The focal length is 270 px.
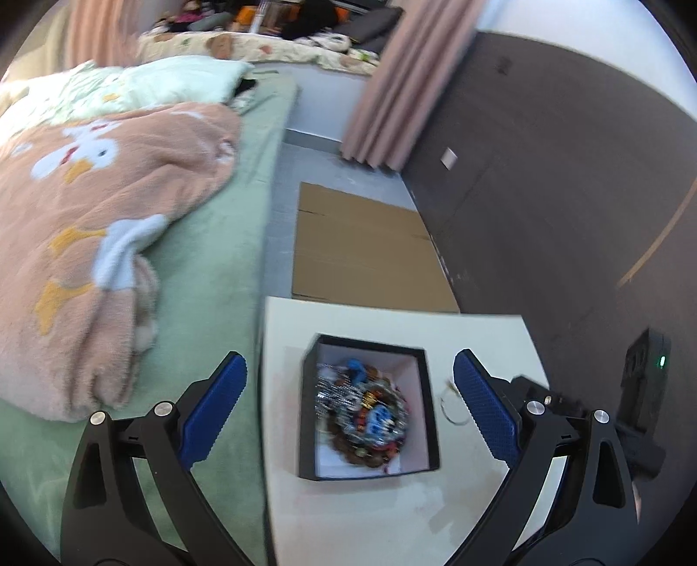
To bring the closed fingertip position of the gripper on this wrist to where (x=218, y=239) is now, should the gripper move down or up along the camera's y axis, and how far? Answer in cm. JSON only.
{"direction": "up", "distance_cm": 8.7}

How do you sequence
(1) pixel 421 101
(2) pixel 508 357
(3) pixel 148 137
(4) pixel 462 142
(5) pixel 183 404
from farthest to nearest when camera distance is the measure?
(1) pixel 421 101
(4) pixel 462 142
(2) pixel 508 357
(3) pixel 148 137
(5) pixel 183 404

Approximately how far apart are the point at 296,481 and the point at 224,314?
7.07 inches

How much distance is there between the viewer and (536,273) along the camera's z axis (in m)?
0.737

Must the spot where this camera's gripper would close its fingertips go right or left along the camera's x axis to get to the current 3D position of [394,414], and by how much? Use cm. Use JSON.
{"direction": "right", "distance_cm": 4.3}

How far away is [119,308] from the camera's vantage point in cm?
16.9

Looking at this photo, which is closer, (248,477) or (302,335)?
(248,477)

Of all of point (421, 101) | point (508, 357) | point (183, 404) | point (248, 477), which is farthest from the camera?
point (421, 101)

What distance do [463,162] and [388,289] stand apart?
0.754 metres

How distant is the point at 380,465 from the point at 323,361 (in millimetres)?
111

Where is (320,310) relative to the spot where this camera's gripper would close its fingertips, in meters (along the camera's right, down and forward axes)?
(-0.031, 0.001, 0.171)

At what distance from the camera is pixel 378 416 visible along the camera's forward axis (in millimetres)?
212

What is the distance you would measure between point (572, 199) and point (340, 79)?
53.25 inches

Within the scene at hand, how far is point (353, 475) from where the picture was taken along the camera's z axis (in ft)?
0.632

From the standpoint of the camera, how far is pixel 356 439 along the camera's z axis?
189 mm

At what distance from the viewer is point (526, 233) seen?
2.595ft

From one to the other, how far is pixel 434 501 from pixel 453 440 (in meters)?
0.078

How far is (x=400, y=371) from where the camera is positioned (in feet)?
0.847

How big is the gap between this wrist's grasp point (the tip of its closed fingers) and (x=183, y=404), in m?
0.083

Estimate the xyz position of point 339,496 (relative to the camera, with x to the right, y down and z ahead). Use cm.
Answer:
(-0.8, 19.1, 17.8)

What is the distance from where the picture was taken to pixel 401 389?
251 mm

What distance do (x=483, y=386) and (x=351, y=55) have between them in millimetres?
1731

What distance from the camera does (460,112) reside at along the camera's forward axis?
1165mm

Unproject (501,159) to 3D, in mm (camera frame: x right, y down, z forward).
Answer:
(643, -504, 912)

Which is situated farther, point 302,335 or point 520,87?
point 520,87

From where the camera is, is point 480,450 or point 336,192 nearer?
point 480,450

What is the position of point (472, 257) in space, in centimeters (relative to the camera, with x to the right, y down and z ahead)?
(52.8, -9.1, 104.9)
